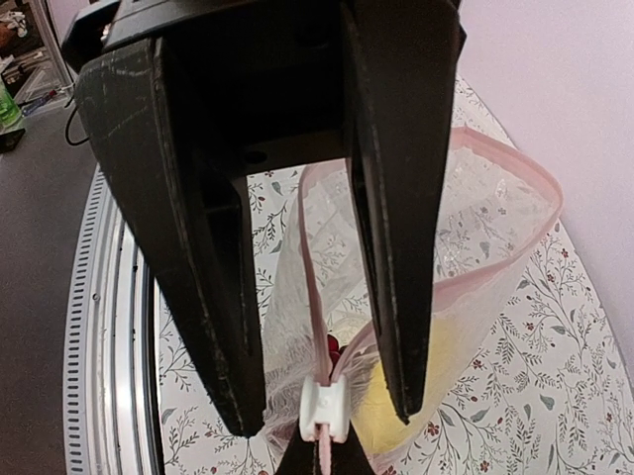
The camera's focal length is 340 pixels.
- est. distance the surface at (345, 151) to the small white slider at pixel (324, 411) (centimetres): 7.6
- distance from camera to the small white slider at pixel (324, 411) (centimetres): 8.0
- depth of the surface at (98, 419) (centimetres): 31.6
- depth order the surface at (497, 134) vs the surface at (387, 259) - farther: surface at (497, 134)
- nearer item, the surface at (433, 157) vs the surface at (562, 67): surface at (433, 157)
